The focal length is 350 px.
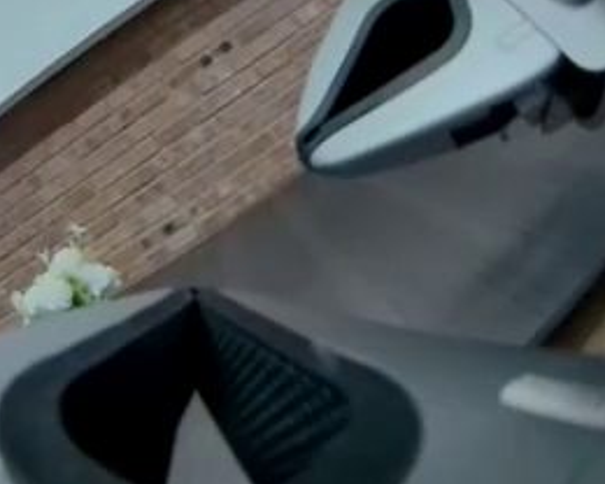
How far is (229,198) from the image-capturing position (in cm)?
106.8

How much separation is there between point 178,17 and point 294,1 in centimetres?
36.0

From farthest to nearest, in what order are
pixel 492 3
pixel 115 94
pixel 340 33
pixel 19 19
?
pixel 115 94 > pixel 19 19 > pixel 340 33 > pixel 492 3

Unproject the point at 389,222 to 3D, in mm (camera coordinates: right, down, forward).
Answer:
(161, -33, 691)

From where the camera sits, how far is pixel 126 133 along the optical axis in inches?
35.06

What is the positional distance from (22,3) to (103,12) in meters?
0.239

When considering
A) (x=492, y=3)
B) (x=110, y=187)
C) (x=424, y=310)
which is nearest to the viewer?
(x=492, y=3)

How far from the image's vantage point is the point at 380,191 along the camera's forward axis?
78.4 cm

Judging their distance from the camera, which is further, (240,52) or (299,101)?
(299,101)

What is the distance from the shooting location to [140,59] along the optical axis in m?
0.819

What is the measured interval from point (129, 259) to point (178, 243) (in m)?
0.167

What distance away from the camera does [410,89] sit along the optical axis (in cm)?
12.8

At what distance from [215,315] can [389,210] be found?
643mm

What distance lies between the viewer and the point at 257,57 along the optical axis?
92.9 cm

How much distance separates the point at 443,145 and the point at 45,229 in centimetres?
114.8

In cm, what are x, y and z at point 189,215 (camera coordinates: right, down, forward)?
(-33.6, -7.2, 104.8)

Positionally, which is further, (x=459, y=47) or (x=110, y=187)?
(x=110, y=187)

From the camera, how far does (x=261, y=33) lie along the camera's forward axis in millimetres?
906

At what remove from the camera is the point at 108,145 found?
2.906ft

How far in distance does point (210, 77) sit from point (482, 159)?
716 millimetres

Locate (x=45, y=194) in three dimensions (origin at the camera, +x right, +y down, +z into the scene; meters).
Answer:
(-0.764, -0.101, 0.879)

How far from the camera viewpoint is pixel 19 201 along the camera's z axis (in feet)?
2.822
